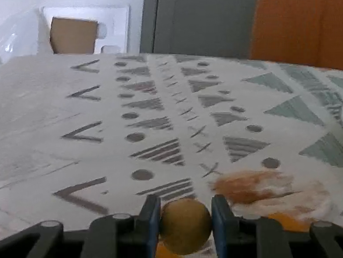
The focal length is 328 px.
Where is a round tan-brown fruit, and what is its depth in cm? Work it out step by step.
Location: (185, 226)
Edge pixels: (185, 197), (185, 255)
Apparent span = 255 − 197 = 58 px
Physical span ≈ 2.4 cm
Depth = focal length × physical span / apparent span = 328 × 2.4 / 58 = 13.6 cm
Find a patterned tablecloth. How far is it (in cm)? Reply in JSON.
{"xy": [24, 148], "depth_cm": 28.5}
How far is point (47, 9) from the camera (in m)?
1.517
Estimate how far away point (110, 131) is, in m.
0.324
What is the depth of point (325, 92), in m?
0.479
